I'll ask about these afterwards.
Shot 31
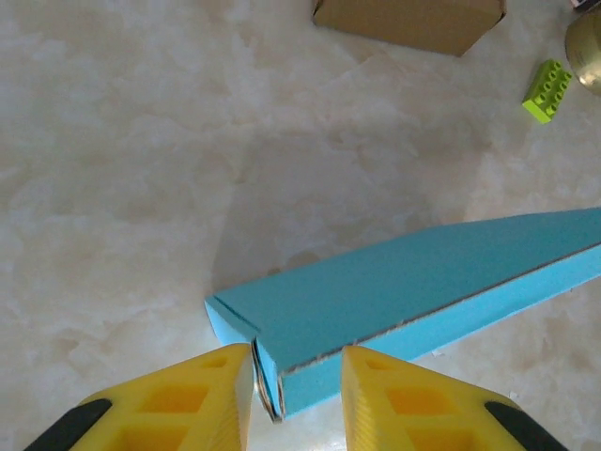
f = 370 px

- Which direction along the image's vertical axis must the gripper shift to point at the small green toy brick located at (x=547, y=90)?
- up
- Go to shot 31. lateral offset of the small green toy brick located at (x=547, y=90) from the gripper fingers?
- 243 millimeters to the right
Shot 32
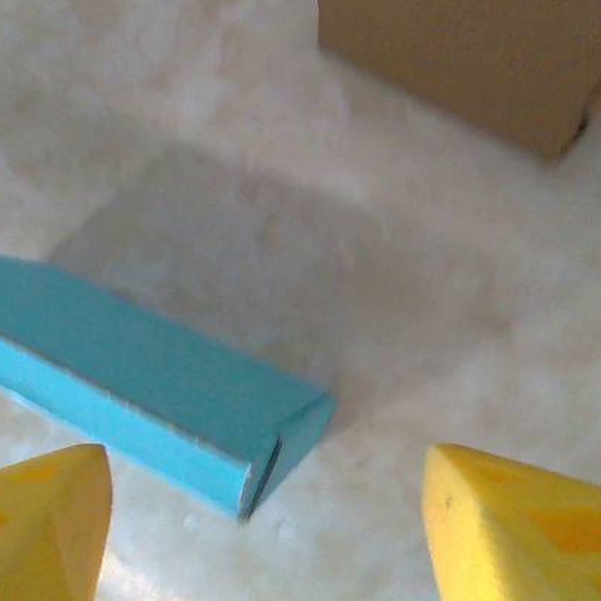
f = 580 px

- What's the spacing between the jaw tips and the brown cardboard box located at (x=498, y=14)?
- 261 millimeters
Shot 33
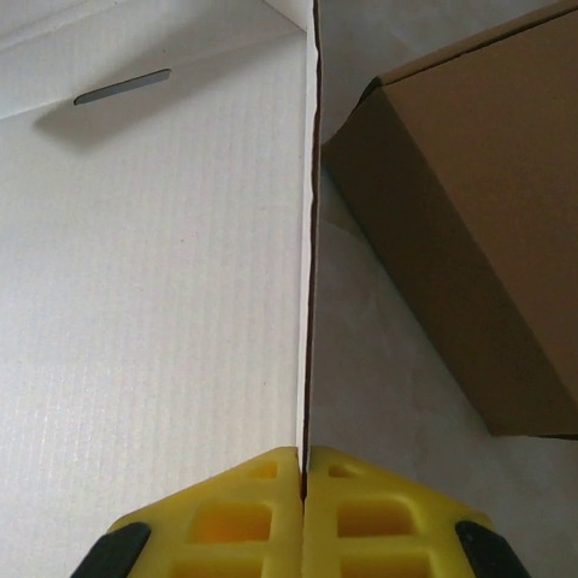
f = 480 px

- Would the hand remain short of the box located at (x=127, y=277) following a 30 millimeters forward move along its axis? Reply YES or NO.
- YES
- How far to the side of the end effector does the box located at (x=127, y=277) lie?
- 50 millimeters to the left
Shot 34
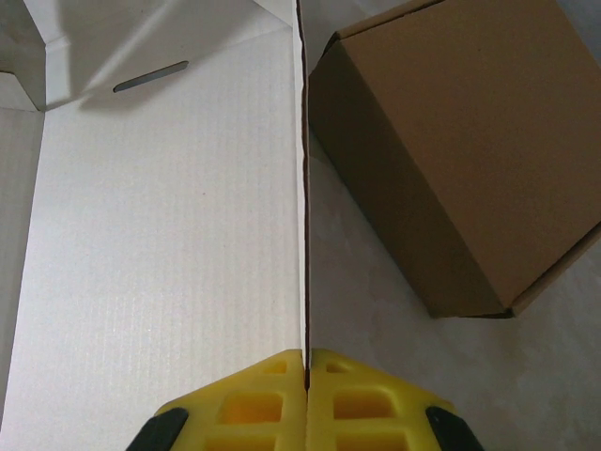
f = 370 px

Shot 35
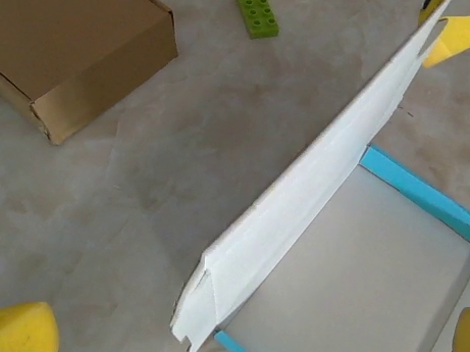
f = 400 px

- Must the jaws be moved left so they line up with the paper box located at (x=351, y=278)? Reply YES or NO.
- NO
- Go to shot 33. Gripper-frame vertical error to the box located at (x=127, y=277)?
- 16 millimeters up
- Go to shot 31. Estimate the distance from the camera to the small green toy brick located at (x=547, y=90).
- 356 millimeters
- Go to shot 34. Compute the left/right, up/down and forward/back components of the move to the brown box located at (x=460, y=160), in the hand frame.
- 74 millimeters to the right, 27 millimeters up, 99 millimeters forward
